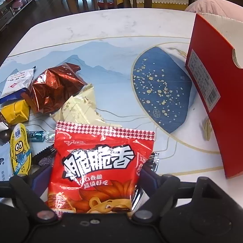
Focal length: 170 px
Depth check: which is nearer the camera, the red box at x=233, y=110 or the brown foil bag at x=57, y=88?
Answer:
Pretty sure it's the red box.
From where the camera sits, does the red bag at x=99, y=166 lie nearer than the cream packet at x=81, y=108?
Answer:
yep
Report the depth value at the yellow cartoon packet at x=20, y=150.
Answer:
Somewhere near 18.0 centimetres.
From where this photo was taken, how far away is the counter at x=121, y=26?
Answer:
That's 36.4 centimetres.
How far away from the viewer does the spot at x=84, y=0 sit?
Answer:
The spot at x=84, y=0 sits about 237.5 centimetres away.
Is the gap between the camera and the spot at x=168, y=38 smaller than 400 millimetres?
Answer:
yep
